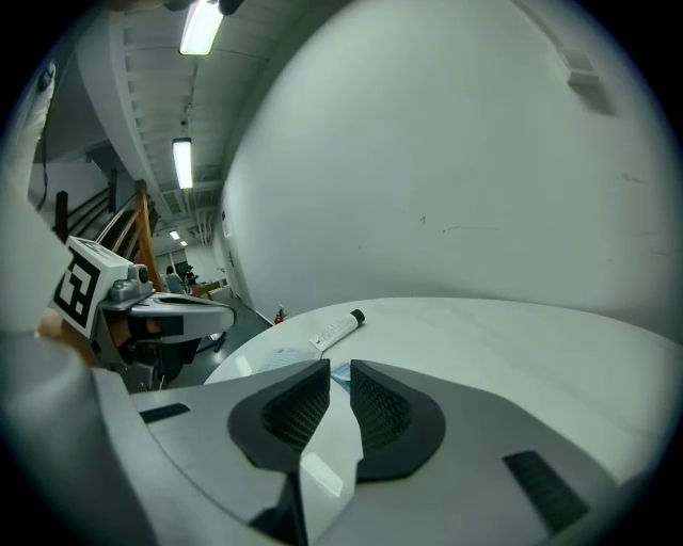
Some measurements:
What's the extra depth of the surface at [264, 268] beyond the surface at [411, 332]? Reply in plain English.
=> About 46.7 in further away.
